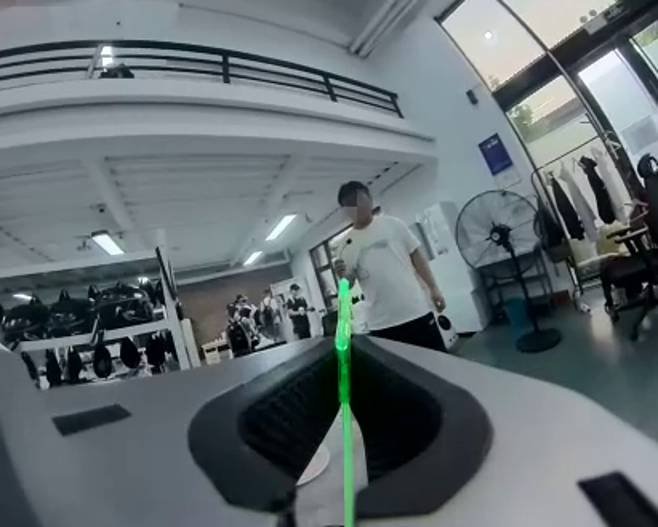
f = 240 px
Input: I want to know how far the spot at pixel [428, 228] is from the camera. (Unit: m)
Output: 3.01 metres.
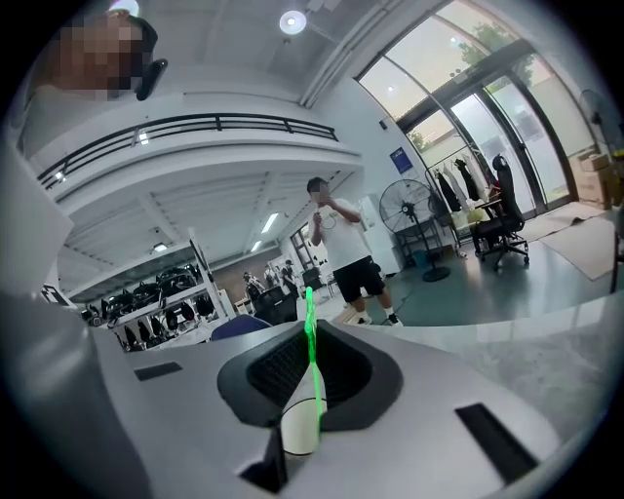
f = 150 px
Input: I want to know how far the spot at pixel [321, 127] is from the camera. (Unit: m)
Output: 2.86 metres.
